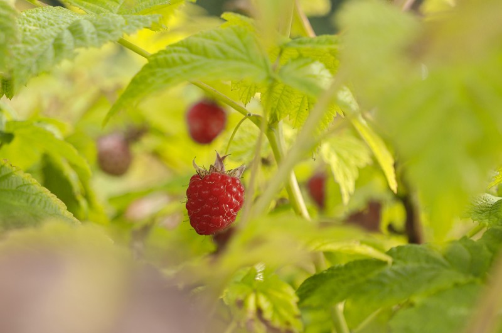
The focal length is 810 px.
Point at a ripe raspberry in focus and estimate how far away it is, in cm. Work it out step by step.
Pixel: (214, 197)
Opposite edges: (202, 234), (224, 156)
Span in pixels = sqrt((224 - 202)**2 + (234 - 156)**2) = 81 px
Actual span ~ 2.4 cm
Depth = focal length * actual span / span in pixels = 810 * 2.4 / 81 = 24.0 cm
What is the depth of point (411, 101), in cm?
15.2
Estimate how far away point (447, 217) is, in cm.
14.9
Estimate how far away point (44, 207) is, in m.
0.207
